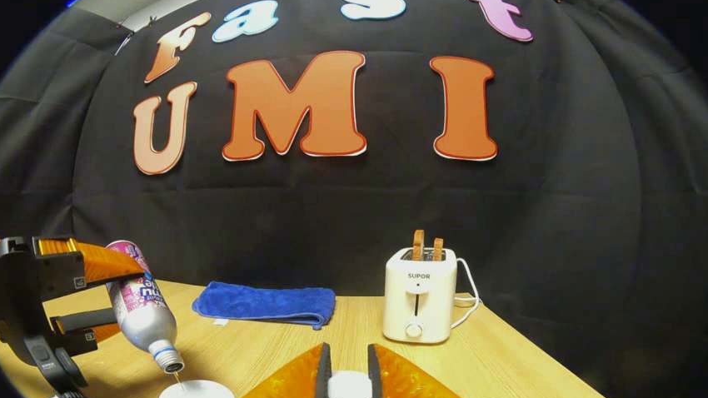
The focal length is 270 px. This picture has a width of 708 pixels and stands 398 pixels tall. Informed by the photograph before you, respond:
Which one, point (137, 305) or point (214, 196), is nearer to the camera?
point (137, 305)

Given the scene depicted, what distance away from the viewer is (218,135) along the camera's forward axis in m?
0.633

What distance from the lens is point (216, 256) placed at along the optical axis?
2.173 ft

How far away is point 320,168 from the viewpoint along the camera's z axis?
24.38 inches

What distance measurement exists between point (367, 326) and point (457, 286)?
27.8 cm

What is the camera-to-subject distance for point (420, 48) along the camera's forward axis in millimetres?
568

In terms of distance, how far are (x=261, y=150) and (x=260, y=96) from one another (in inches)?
6.63

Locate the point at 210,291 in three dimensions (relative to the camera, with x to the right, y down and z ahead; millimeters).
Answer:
(-377, 263, 582)

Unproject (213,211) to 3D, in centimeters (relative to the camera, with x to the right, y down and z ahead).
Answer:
(-38.0, 2.8, 65.1)

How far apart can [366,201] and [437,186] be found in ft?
0.562

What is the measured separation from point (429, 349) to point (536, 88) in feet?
2.418

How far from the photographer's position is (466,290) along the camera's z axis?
2.000 feet

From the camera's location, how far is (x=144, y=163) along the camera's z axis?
652mm

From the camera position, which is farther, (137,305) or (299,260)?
(299,260)

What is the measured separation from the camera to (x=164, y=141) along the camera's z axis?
64.5 centimetres

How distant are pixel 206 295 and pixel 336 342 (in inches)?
14.95

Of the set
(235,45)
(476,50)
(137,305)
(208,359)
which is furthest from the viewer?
(235,45)

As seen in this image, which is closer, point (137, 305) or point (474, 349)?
point (137, 305)

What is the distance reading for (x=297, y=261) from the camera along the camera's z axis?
64.1cm

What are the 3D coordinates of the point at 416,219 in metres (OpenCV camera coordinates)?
(0.145, 0.052, 0.607)

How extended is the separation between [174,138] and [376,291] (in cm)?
75.7

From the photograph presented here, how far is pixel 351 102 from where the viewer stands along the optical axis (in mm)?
596

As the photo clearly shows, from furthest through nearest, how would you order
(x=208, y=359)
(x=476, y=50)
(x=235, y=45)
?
(x=235, y=45) > (x=476, y=50) > (x=208, y=359)
